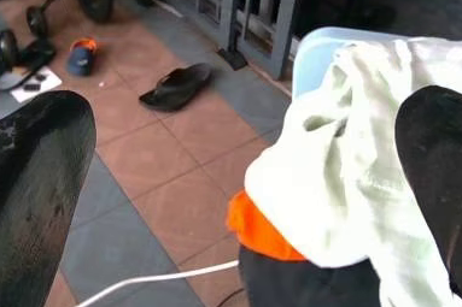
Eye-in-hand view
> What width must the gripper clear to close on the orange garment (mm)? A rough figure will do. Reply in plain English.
The orange garment: about 23 millimetres.
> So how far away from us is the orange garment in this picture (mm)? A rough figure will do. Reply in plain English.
The depth is 336 millimetres.
